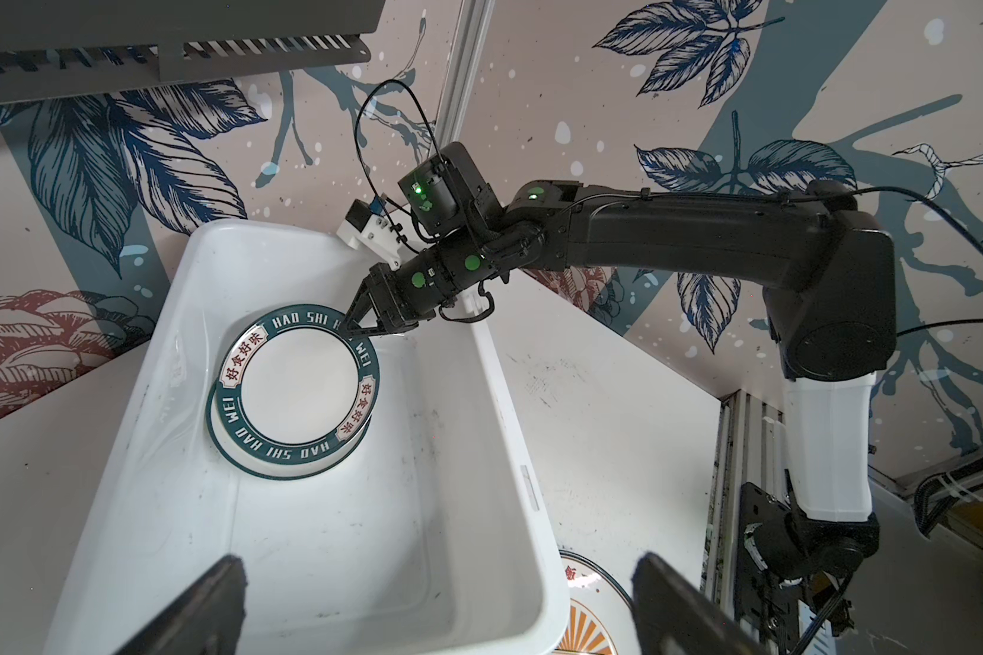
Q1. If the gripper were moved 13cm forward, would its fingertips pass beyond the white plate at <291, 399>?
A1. No.

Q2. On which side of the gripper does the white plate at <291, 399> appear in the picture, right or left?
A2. Left.

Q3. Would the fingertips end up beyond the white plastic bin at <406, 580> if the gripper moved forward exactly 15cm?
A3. No.

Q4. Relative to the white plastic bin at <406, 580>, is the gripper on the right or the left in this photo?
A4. Right.

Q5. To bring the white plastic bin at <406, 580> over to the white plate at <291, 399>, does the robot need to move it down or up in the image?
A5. Up.

